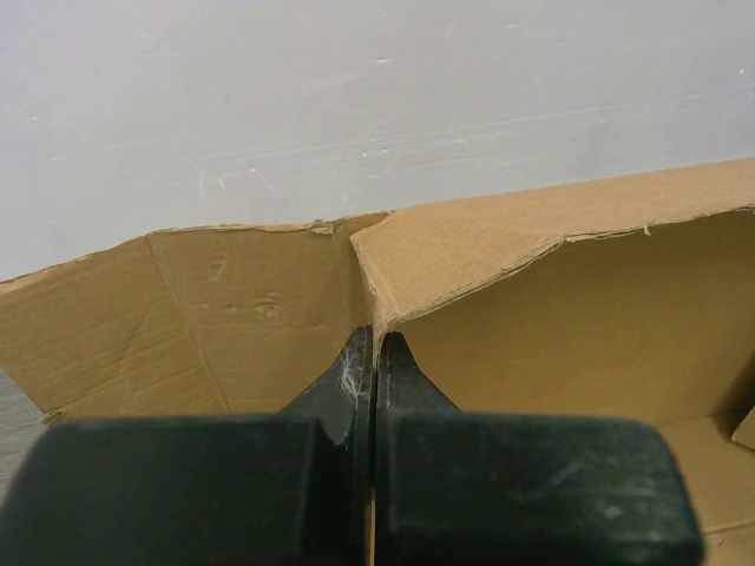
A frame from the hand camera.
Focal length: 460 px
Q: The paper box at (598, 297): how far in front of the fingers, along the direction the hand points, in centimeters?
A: 4.5
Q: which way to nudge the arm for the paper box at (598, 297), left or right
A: right
